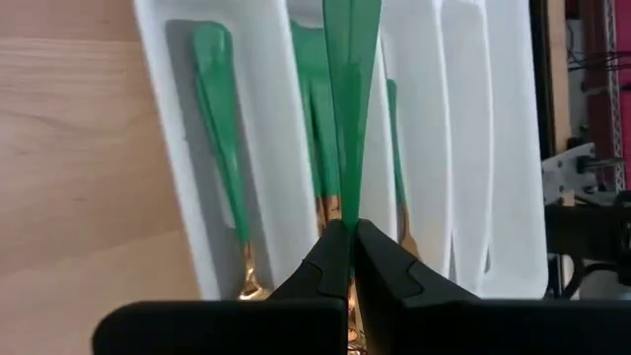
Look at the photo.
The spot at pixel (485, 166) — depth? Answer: 26.7cm
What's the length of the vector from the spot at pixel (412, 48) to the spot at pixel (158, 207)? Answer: 19.3cm
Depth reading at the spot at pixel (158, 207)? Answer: 15.4cm
